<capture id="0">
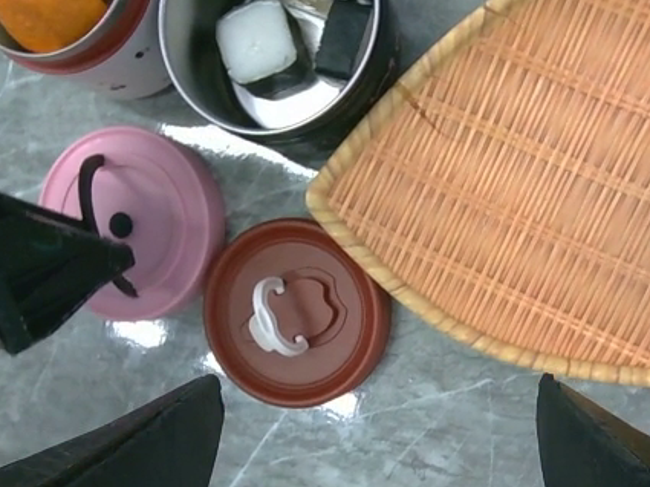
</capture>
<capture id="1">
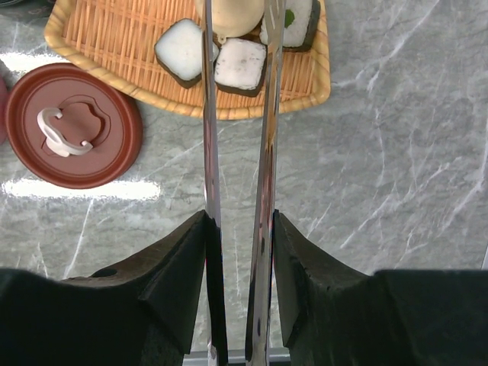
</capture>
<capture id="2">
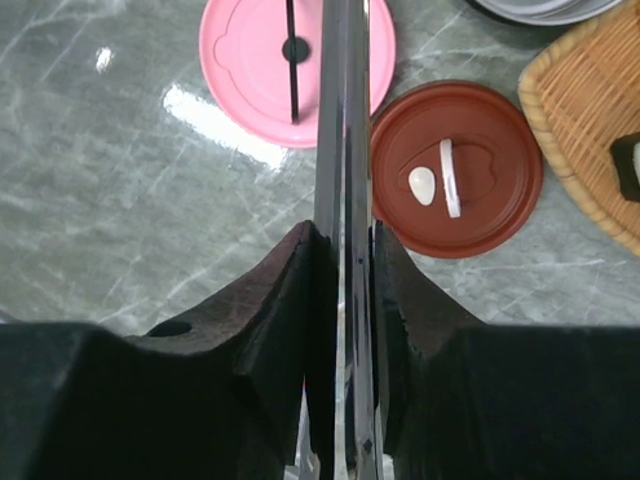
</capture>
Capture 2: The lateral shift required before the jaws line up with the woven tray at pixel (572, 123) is 0.130 m to the right.
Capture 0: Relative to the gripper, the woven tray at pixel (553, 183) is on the right.
